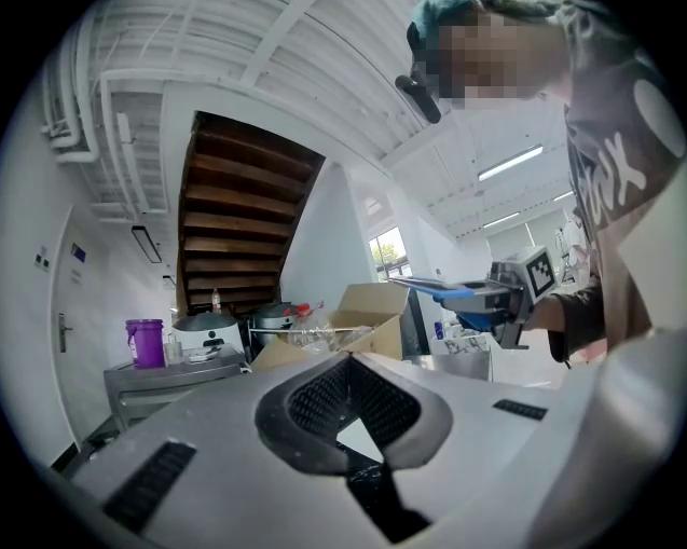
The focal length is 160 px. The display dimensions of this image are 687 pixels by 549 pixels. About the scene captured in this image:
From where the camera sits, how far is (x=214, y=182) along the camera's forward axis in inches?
46.02

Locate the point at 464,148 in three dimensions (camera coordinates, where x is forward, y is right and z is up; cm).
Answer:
(160.6, 168.3, 177.2)

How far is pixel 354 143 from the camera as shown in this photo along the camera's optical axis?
1.371m

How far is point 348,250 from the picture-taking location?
4.832 ft

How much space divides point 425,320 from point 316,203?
1.890 m

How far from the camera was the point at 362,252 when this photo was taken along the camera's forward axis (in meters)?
1.364

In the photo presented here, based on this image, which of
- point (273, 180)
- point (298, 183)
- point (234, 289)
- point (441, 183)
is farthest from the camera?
point (441, 183)

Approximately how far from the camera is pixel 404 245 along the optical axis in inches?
76.40

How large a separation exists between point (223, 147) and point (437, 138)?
2110 mm

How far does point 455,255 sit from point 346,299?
20.841 feet

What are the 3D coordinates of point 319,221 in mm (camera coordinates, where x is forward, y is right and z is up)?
(1761, -266, 593)

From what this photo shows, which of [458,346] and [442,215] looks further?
[442,215]

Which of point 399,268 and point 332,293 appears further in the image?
point 399,268

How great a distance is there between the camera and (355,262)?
1.421 meters

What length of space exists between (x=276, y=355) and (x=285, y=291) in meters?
1.731

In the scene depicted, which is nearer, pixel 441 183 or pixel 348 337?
pixel 348 337

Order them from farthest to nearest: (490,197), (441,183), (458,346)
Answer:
1. (490,197)
2. (441,183)
3. (458,346)

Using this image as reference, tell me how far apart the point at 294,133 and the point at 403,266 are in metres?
3.901

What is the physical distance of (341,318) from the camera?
1.237 metres

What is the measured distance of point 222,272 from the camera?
5.717 ft

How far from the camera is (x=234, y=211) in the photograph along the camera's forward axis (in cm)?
147.5

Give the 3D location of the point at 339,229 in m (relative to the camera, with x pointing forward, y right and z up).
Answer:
(1.553, -0.043, 0.443)

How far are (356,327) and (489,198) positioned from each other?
460.4 centimetres
